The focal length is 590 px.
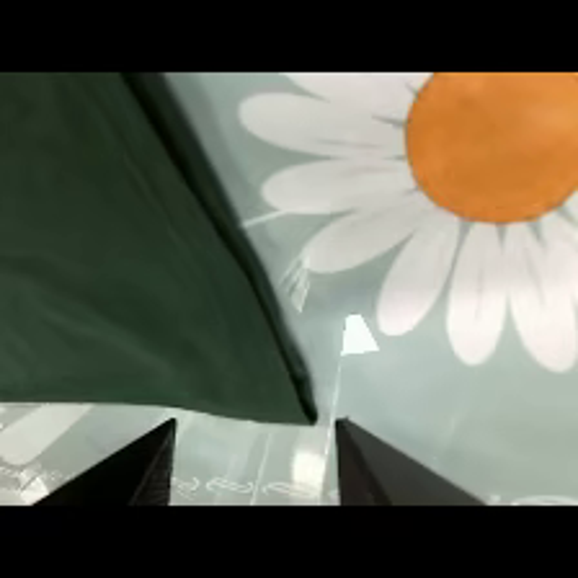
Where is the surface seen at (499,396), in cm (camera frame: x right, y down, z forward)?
(7.0, 2.1, 16.7)

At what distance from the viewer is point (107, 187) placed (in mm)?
182

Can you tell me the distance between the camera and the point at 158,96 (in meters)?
0.155

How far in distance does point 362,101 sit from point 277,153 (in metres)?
0.026

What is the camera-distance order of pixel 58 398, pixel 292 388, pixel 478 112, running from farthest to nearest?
pixel 58 398, pixel 292 388, pixel 478 112

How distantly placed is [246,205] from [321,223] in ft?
0.073

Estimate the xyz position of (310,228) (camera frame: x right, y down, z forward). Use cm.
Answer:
(1.6, -2.5, 16.0)

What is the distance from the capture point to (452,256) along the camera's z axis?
0.146 meters

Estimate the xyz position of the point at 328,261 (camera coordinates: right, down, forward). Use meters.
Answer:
(0.022, -0.017, 0.165)

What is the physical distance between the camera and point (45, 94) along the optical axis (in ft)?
0.567

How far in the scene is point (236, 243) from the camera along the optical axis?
175mm

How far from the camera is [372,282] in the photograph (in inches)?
6.38

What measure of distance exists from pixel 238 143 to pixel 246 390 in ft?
0.309

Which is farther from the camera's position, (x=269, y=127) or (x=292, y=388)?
(x=292, y=388)

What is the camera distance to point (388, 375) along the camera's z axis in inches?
7.16

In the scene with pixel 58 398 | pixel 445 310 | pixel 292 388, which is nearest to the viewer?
pixel 445 310

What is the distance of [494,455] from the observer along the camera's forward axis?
0.183 m

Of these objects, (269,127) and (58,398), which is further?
(58,398)

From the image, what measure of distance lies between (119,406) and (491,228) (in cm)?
17.5

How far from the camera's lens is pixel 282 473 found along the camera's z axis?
0.781ft

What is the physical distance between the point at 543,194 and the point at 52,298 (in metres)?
0.177

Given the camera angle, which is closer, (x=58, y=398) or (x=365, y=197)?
(x=365, y=197)

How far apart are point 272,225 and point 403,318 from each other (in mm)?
45
